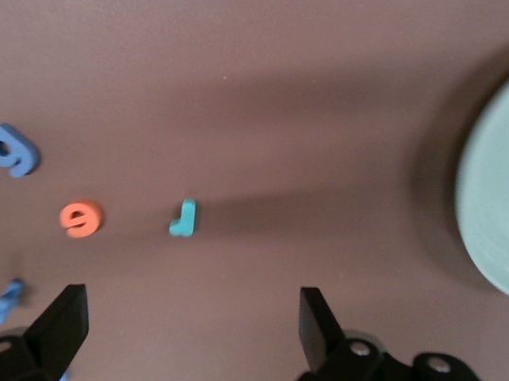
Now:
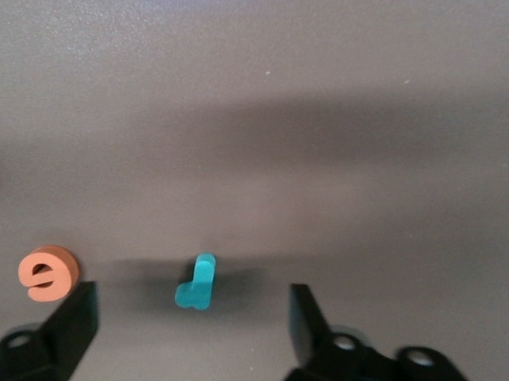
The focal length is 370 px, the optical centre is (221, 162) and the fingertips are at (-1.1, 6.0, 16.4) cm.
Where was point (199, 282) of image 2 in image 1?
[185, 218]
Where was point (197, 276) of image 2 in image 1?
[183, 215]
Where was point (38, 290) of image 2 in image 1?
[74, 229]
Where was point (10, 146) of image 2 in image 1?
[51, 131]
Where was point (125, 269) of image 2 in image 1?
[134, 210]
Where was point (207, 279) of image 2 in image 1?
[191, 216]
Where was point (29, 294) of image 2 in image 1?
[68, 232]
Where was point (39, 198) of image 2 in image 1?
[73, 165]
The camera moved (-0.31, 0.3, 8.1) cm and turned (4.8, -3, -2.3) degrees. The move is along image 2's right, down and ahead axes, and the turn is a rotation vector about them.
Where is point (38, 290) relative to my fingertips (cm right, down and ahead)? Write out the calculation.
Match in image 1: (74, 229)
Lens distortion: small
Without the rotation = (74, 229) rotated by (-4.8, 3, 2.3) degrees = (90, 254)
Disparity in x = 90 - 38 = 52 px
Pixels from centre = 90 - 221 = -131 px
Depth = (focal length × move right - pixels from centre × move ahead) / disparity = (370 × (-0.31) - (-131) × 8.1) / 52 = (-114.7 - (-1061.1)) / 52 = 946.4 / 52 = 18.2 cm
Right of the camera = (x - centre x) × depth / focal length = (38 - 221) × 18.2 / 370 = -9.0 cm
Down from the camera = (y - centre y) × depth / focal length = (290 - 162) × 18.2 / 370 = 6.3 cm
From the fingertips = (right, down, depth) - fingertips = (-9.0, 6.3, 18.2) - (-1.1, 6.0, 16.4) = (-7.9, 0.3, 1.8) cm
Would closing now pinch that exact spot? no
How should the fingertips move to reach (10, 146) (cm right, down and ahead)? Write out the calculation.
Match in image 1: (51, 131)
Lens distortion: small
Without the rotation = (51, 131) rotated by (-4.8, 3, 2.3) degrees = (75, 156)
Disparity in x = 75 - 10 = 65 px
Pixels from centre = 75 - 221 = -146 px
Depth = (focal length × move right - pixels from centre × move ahead) / disparity = (370 × (-0.31) - (-146) × 8.1) / 65 = (-114.7 - (-1182.6)) / 65 = 1067.9 / 65 = 16.4 cm
Right of the camera = (x - centre x) × depth / focal length = (10 - 221) × 16.4 / 370 = -9.4 cm
Down from the camera = (y - centre y) × depth / focal length = (146 - 162) × 16.4 / 370 = -0.7 cm
From the fingertips = (right, down, depth) - fingertips = (-9.4, -0.7, 16.4) - (-1.1, 6.0, 16.4) = (-8.3, -6.7, 0.0) cm
Would closing now pinch that exact spot? no
